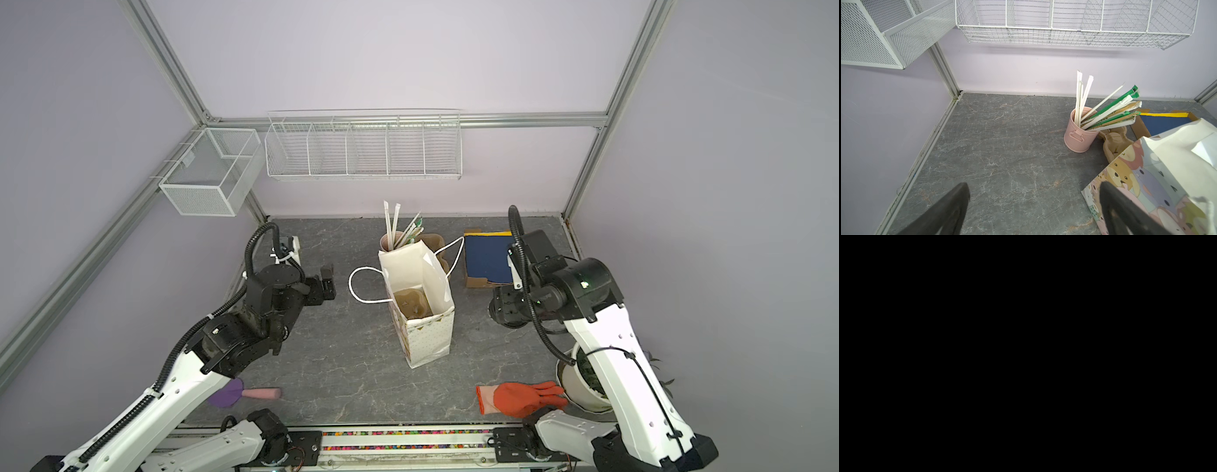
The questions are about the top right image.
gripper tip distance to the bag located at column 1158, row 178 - 17 cm.
